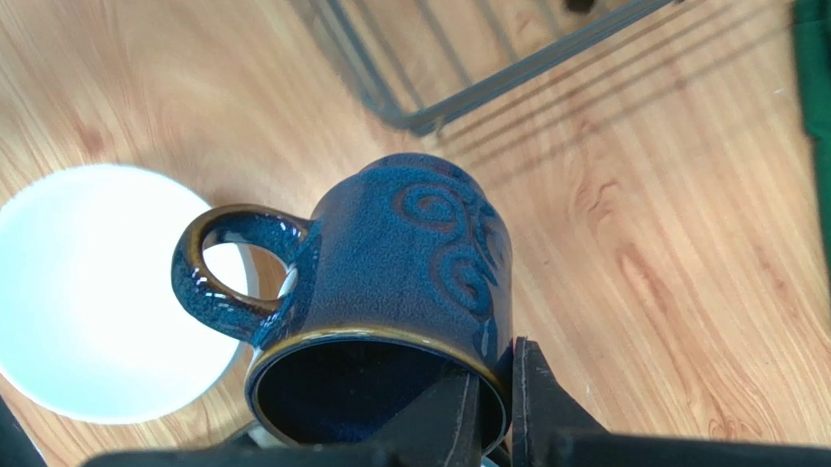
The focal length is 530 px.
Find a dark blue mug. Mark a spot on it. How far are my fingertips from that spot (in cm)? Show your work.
Where the fingertips would meet: pixel (491, 350), depth ~ 14.9 cm
Dark blue mug: pixel (396, 279), depth ~ 11.1 cm
Ahead = object depth - fingertip depth = 11.1 - 14.9 = -3.8 cm
Right of the fingertips ~ -2.0 cm
Down from the fingertips ~ -1.9 cm
Distance = sqrt(ahead**2 + right**2 + down**2) = sqrt((-3.8)**2 + (-2.0)**2 + (-1.9)**2) = 4.7 cm
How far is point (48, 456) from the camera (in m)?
0.300
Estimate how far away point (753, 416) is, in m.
0.345
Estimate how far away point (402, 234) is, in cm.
12.1
